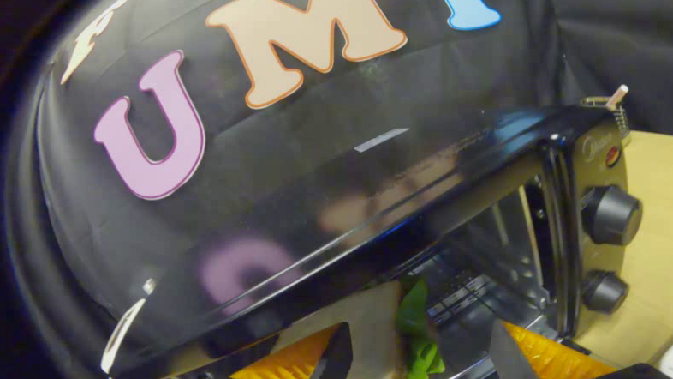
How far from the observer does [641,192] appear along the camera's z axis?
0.667ft

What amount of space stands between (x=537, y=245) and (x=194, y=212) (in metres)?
0.61

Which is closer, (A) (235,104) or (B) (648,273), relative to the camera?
(B) (648,273)

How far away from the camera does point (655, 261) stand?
0.12 metres

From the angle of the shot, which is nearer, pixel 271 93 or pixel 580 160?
pixel 580 160

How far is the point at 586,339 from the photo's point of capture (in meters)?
0.12

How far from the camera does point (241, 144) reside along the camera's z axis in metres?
0.54

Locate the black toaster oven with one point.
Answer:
(383, 181)

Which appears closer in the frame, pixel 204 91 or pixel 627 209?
pixel 627 209

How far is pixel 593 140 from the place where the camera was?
83 millimetres

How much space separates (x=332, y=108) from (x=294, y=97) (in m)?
0.08

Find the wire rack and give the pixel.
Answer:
[468,292]

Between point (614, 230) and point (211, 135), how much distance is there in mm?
609

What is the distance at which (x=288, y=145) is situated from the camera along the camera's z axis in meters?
0.55

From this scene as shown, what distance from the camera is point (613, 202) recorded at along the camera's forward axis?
8.2 centimetres

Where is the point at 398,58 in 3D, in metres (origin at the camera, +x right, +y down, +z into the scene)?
(0.107, -0.320, 0.527)

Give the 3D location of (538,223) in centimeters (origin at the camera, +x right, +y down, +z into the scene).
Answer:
(9.7, 1.7, 10.9)

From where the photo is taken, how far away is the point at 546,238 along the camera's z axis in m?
0.11

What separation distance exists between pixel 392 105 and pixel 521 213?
18.89 inches
